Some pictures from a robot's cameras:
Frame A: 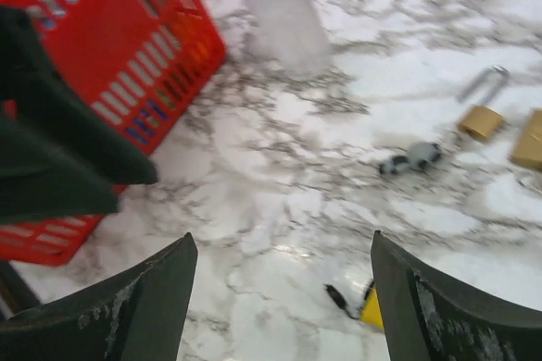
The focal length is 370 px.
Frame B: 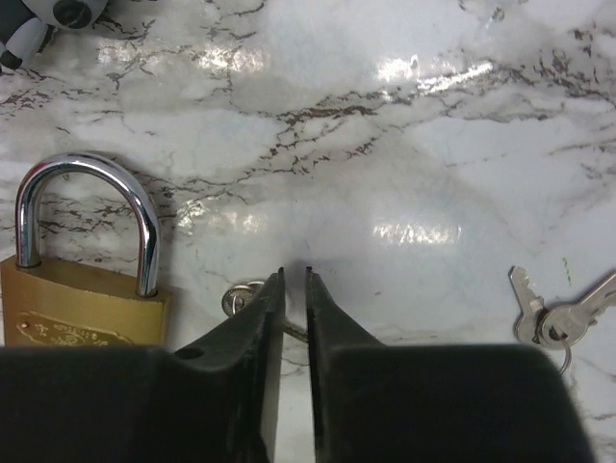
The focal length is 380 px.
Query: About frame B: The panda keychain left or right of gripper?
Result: left
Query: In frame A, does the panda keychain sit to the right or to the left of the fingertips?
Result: right
